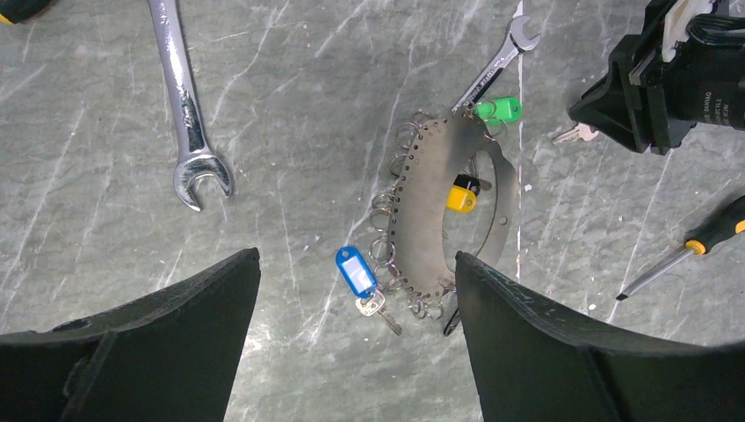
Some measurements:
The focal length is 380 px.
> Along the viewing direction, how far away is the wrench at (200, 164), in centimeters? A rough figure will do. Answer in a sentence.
Along the camera's viewing axis, the wrench at (200, 164) is 30cm out.
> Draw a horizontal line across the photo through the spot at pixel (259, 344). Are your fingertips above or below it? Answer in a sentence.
In the photo, the fingertips are above the spot at pixel (259, 344).
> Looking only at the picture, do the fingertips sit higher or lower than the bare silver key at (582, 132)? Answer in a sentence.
The fingertips are lower in the picture.
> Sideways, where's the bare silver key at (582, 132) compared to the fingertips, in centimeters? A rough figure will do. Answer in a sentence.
The lateral move that lines the hand up with the bare silver key at (582, 132) is 21cm right.
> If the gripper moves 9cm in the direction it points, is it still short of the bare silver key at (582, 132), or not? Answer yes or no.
yes
